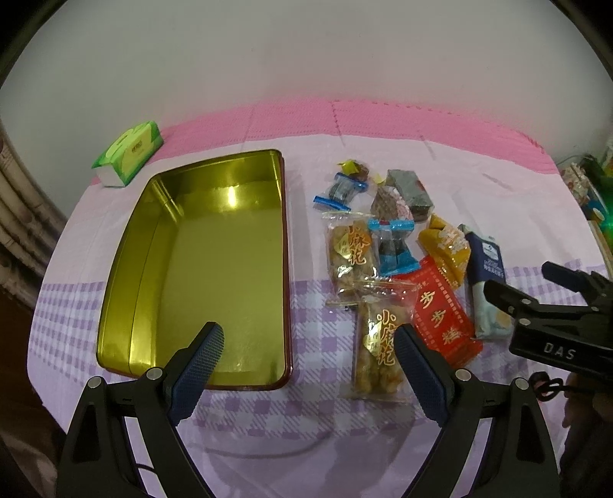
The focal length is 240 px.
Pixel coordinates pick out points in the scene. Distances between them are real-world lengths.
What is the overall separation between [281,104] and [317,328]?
1.434 feet

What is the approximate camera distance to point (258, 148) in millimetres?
328

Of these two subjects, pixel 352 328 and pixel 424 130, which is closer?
pixel 352 328

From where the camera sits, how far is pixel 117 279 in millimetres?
176

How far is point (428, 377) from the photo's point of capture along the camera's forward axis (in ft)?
0.24

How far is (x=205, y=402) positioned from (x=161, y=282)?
0.13 m

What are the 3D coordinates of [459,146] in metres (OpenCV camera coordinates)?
(0.278, -0.208, 0.329)

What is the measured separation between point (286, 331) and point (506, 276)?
9.81 inches

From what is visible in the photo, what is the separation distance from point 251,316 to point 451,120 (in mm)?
533

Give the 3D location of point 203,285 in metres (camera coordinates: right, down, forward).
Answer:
(-0.102, 0.026, 0.214)

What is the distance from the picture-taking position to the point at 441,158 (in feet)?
1.00

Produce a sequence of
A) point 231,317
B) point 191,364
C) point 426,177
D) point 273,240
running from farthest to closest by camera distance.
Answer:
point 426,177 > point 273,240 > point 231,317 > point 191,364

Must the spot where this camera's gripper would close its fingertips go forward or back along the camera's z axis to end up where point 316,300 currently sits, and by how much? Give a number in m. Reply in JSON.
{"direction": "forward", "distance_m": 0.073}

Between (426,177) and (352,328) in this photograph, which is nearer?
(352,328)

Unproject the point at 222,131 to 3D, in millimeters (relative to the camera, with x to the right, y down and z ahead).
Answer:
(-156, -235, 370)

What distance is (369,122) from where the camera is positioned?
358 millimetres

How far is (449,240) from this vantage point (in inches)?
7.43

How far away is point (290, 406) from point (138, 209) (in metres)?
0.26

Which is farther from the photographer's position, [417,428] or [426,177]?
[426,177]

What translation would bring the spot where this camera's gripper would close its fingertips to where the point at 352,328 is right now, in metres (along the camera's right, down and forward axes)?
(0.038, 0.022, 0.058)

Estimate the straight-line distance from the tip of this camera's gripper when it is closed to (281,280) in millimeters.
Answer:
87

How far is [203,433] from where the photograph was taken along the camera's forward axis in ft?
0.46

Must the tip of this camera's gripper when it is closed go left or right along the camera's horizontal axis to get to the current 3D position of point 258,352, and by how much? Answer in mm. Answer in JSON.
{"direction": "left", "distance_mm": 41}

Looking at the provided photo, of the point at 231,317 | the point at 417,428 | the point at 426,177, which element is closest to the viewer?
the point at 417,428

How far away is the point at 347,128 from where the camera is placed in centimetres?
34.8

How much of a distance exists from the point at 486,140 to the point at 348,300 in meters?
0.48

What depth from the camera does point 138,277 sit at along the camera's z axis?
21.3cm
